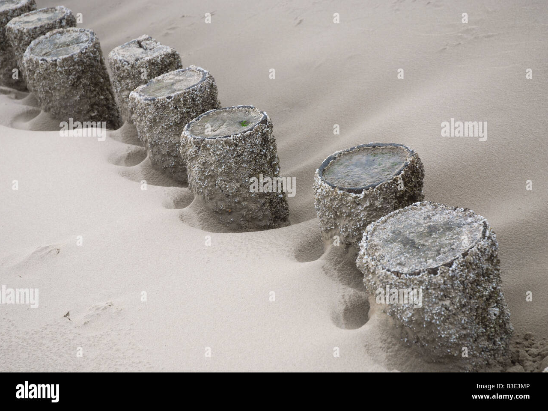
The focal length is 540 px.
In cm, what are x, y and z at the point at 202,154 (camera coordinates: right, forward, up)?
(-36, 267, 25)

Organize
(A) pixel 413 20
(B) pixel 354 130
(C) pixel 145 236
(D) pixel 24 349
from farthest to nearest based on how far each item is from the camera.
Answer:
(A) pixel 413 20 > (B) pixel 354 130 > (C) pixel 145 236 > (D) pixel 24 349

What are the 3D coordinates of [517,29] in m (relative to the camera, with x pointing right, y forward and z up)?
(1.77, 3.90, 1.28)

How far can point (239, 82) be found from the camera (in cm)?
505

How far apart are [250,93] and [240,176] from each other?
7.75ft

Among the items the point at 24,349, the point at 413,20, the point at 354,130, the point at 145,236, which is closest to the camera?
the point at 24,349

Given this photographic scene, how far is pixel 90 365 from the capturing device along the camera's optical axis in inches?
76.2

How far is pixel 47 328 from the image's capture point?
213cm

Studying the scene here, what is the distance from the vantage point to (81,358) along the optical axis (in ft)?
6.47

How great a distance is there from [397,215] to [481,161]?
3.87ft

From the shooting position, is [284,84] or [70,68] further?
[284,84]

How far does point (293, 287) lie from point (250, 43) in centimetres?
379

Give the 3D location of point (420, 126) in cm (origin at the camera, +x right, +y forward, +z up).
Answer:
(93, 341, 50)

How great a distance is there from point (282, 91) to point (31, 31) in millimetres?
2306

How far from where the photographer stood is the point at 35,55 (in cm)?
412

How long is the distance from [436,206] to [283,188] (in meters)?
1.07

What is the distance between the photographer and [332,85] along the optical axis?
174 inches

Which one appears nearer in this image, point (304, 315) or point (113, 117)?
point (304, 315)

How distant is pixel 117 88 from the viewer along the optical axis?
154 inches

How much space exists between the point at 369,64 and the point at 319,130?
795 millimetres

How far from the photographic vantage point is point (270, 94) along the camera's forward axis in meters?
4.72

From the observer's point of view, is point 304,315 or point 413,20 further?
point 413,20

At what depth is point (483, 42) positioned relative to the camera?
393 centimetres
